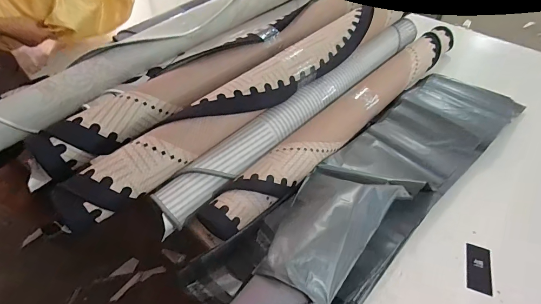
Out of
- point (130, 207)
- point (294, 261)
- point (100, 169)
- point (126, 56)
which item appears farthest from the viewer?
point (130, 207)

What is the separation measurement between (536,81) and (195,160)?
1.119 metres

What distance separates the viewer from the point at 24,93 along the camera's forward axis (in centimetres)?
73.2

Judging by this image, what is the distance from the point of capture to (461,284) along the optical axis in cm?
55.2

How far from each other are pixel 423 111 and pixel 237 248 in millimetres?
586

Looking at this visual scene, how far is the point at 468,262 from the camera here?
0.577m

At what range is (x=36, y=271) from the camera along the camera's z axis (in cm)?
146.8

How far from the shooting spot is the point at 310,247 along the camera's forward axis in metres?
0.450

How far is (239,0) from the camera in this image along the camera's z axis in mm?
996

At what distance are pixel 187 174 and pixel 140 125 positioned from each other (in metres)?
0.166

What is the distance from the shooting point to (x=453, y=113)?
80.5 centimetres

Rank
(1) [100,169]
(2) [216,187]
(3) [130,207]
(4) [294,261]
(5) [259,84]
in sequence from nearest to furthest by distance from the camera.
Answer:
(4) [294,261], (1) [100,169], (2) [216,187], (5) [259,84], (3) [130,207]

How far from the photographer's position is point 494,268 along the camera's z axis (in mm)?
568

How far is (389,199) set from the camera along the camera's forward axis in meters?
0.567

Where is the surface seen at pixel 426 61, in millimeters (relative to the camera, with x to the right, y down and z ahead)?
(455, -265, 934)

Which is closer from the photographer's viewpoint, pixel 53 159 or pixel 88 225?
pixel 53 159

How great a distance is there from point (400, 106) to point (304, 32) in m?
0.335

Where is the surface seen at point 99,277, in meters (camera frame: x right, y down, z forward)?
(-0.735, 0.540, 1.371)

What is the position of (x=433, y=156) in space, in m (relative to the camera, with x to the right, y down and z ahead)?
(0.367, 0.009, 0.720)

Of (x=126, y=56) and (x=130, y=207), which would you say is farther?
(x=130, y=207)

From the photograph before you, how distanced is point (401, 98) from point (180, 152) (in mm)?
592

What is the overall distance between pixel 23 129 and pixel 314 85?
27.44 inches
